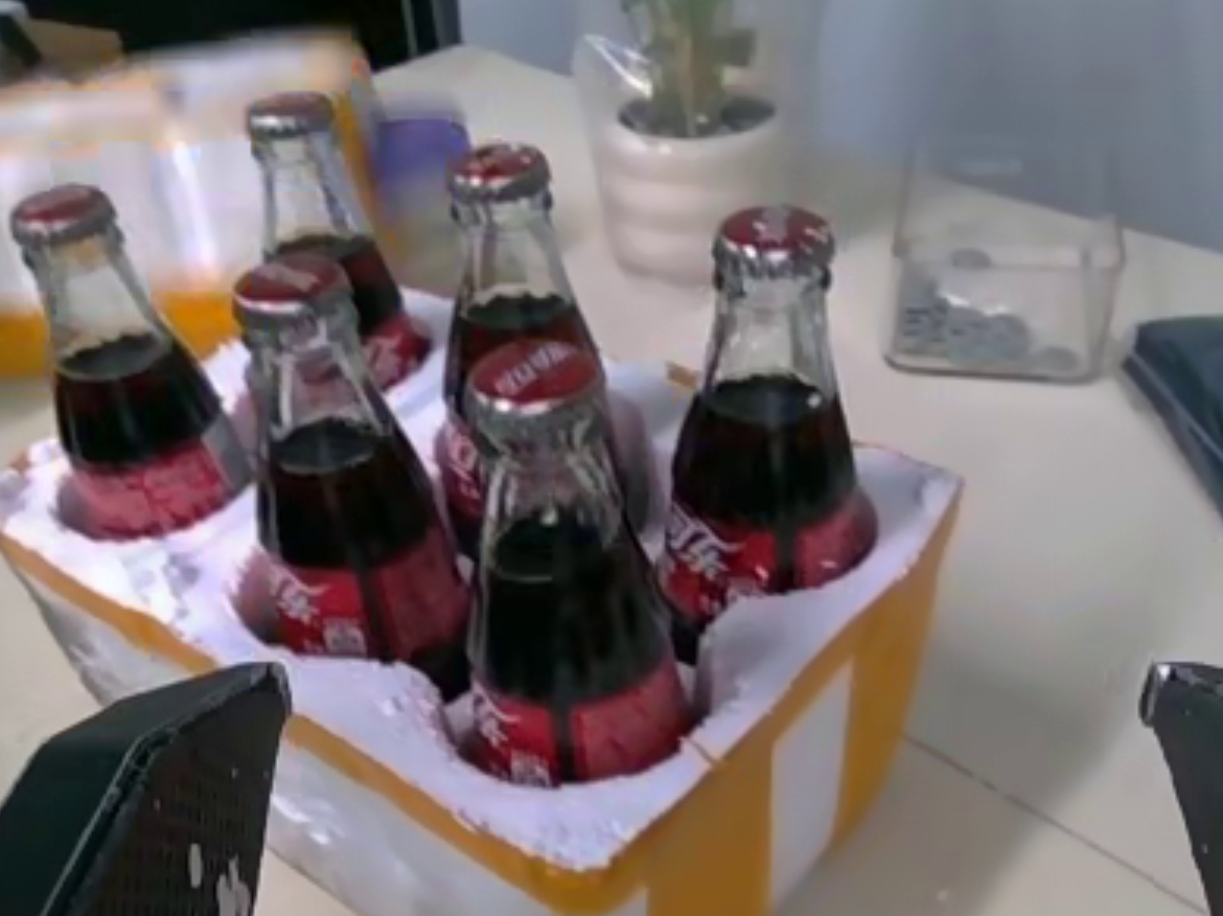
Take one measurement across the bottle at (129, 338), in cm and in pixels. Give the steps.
Actual size ≈ 9.6 cm
Opposite edges: (102, 191), (165, 531)
Apparent size = √((165 - 102)² + (531 - 191)²) = 346 px
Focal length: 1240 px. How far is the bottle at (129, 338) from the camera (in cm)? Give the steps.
Distance from the camera = focal length × actual size / apparent size = 1240 × 9.6 / 346 = 34.4 cm
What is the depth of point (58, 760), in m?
0.076
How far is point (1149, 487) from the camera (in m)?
0.487
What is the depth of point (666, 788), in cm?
26.5
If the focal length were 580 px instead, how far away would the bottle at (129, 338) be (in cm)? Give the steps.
Distance from the camera = focal length × actual size / apparent size = 580 × 9.6 / 346 = 16.1 cm
